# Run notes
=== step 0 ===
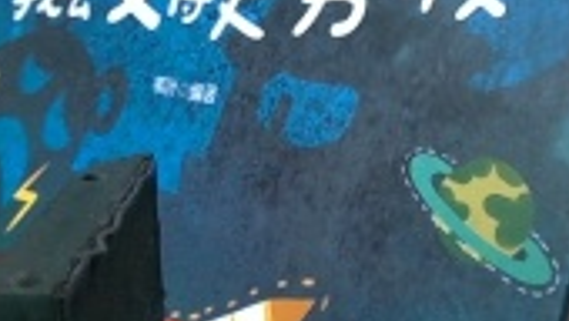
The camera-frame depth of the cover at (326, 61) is 141 mm.
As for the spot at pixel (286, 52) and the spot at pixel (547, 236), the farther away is the spot at pixel (286, 52).
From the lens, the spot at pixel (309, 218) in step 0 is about 127 mm away.
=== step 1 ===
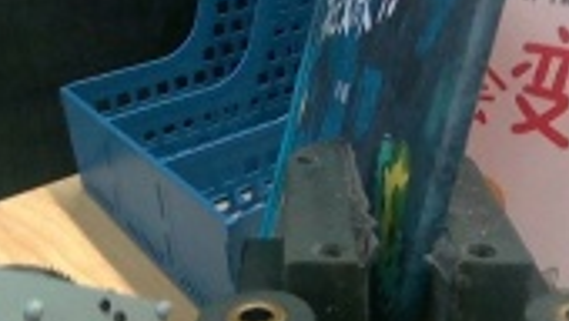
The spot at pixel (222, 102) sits 543 mm from the camera.
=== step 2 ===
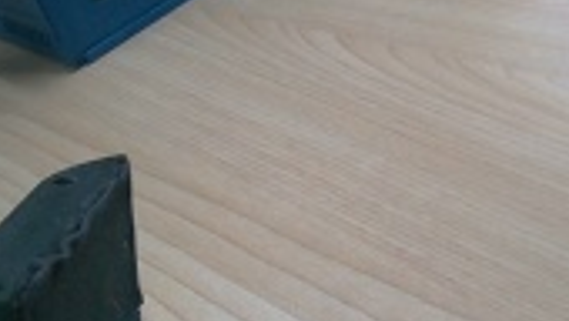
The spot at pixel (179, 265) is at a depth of 227 mm.
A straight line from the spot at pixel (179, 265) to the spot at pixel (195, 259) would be 5 mm long.
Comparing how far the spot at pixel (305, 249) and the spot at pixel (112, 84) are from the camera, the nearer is the spot at pixel (305, 249).
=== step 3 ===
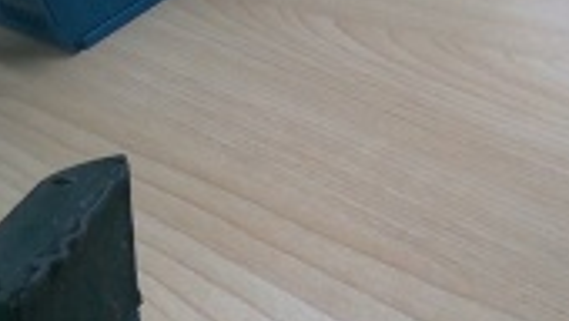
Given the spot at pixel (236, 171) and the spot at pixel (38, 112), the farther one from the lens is the spot at pixel (38, 112).
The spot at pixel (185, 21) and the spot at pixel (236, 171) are 133 mm apart.
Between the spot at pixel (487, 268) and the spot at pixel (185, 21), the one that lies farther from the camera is the spot at pixel (185, 21).
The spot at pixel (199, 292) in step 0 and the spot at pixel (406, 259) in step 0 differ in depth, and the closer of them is the spot at pixel (406, 259) in step 0.
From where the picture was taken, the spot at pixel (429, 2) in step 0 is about 125 mm away.
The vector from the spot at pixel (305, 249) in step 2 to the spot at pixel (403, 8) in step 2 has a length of 146 mm.
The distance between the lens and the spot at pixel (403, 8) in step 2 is 319 mm.
